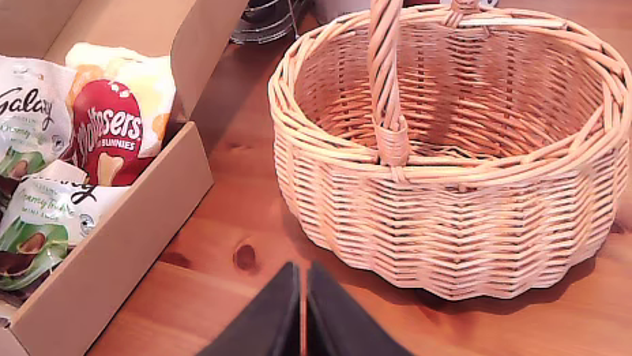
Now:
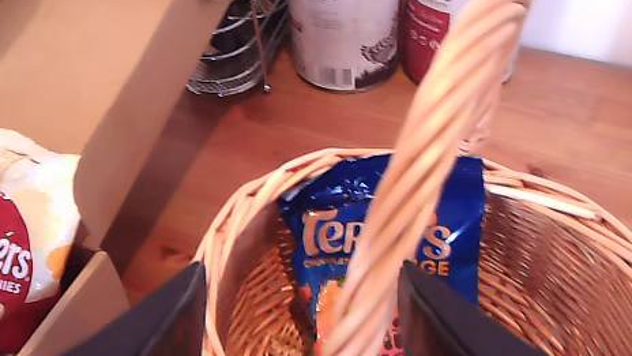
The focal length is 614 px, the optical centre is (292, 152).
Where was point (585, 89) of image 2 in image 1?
[557, 7]
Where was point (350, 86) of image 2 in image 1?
hidden
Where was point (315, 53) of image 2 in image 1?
[333, 2]
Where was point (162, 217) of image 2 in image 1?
[226, 125]
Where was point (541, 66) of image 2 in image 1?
out of view
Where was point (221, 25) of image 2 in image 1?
out of view
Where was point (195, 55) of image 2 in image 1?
out of view
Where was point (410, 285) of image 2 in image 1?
on the gripper
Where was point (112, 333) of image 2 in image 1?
on the gripper
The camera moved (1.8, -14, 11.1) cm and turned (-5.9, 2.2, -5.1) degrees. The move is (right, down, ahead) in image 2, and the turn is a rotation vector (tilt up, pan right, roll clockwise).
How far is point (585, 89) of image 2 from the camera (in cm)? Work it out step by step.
Same point in image 1: (557, 7)
Lens distortion: small
Corrected for the turn = (557, 7) rotated by (5.9, -2.2, 5.1) degrees = (551, -35)
Disparity in y = -35 - 89 = -124 px
Pixels from centre = -35 - 152 = -187 px
Depth = (focal length * move down - pixels from centre * move ahead) / disparity = (614 * (-14) - (-187) * 11.1) / (-124) = (-8596 - (-2075.7)) / (-124) = -6520.3 / (-124) = 52.6 cm
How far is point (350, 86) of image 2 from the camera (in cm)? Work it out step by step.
Same point in image 1: hidden, so can't triangulate
Estimated depth ≈ 54.7 cm
